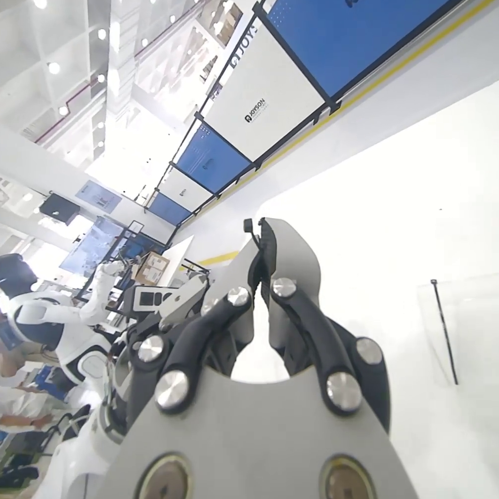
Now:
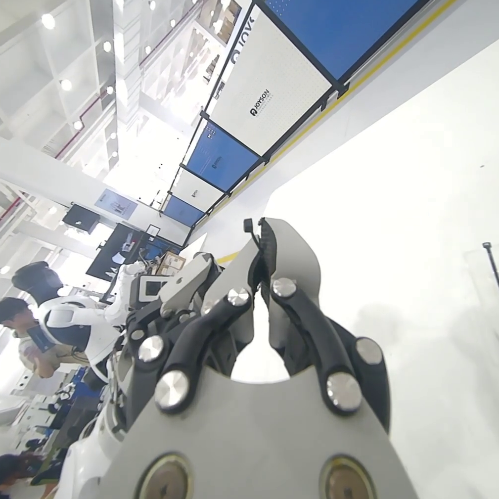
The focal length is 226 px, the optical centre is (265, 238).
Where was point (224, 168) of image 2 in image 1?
[215, 170]
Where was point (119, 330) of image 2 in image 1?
[94, 329]
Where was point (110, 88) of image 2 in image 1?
[101, 77]
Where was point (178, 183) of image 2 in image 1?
[167, 180]
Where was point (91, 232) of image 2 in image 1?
[69, 223]
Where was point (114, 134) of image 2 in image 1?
[102, 124]
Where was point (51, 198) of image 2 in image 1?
[27, 185]
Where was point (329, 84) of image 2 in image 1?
[322, 100]
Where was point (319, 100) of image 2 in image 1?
[312, 114]
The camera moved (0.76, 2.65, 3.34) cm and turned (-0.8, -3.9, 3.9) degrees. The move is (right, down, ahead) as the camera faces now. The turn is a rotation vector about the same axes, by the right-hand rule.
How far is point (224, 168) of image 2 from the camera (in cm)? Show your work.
Match in image 1: (215, 170)
Lens distortion: small
With the camera's turn undone = (215, 170) rotated by (0.8, 3.9, -3.9) degrees = (226, 170)
Shift in x = 226 − 224 = 2 px, too small to triangulate
Depth by eye ≈ 332.6 cm
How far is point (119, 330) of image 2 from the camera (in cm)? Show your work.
Match in image 1: (94, 329)
Lens distortion: too large to triangulate
Depth by eye ≈ 160.1 cm
